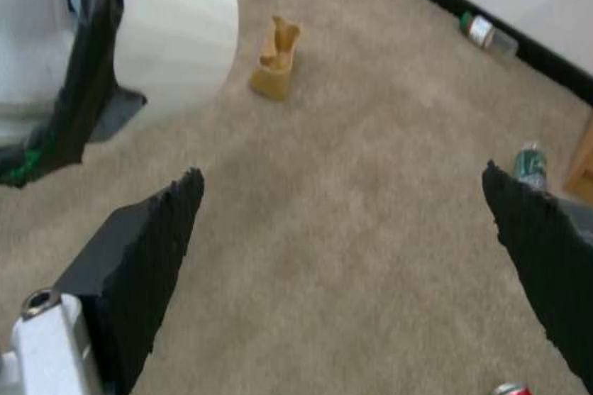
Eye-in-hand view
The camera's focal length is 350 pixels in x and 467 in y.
<question>Planning a pinch grasp: is the crumpled brown paper bag at x=277, y=57 narrower than the 6 inches finger gap? Reply YES or NO.</question>
<answer>YES.</answer>
<question>Tell me how far into the scene the crumpled brown paper bag at x=277, y=57 sits, measured from the camera. [inches]</question>
<answer>Somewhere near 31.0 inches.</answer>
